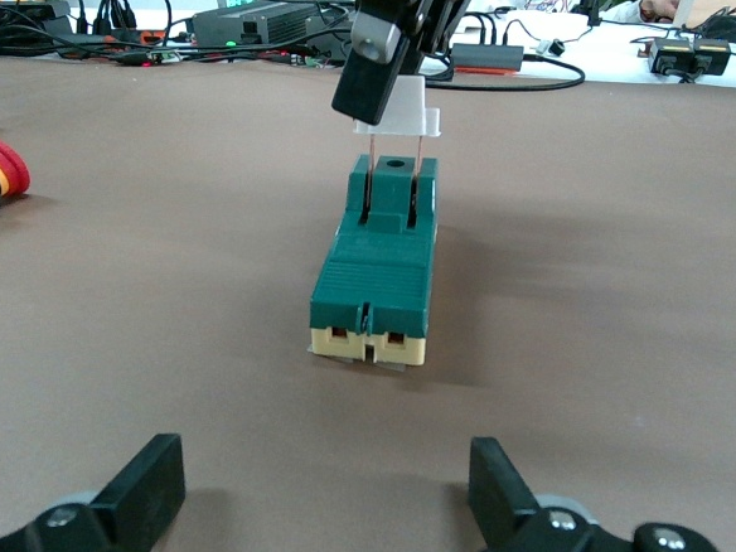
> Tell me which of the point at 511,245 and the point at 700,368 sits nearer to the lens. Tell me briefly.
I'd say the point at 700,368.
> Please report the distance between the lens and the load switch at 374,261. [m] Tell me briefly.
It's roughly 0.202 meters from the lens.
> I want to know how far the point at 272,284 is from the camera. [m] Tell me briefly.
Looks like 0.236 meters.
> what is distance of the point at 662,121 to the camera
[m] Tell me briefly.
Maybe 0.459 meters.
